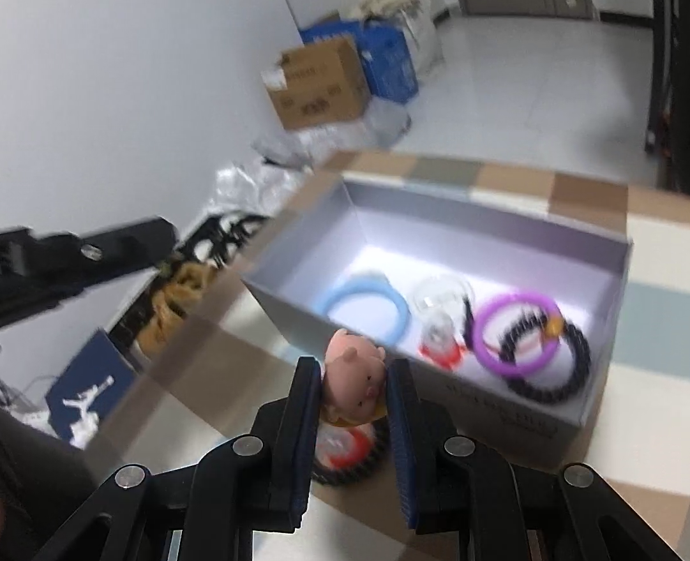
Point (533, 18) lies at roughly 166.1 cm from the camera.
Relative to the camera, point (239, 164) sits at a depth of 111.1 cm.
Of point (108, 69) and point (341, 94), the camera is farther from point (341, 94).
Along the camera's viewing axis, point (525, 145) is 95.5 cm out.
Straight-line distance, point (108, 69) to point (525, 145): 109.4 cm.
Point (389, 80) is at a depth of 117.0 cm.
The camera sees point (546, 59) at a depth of 127.9 cm.
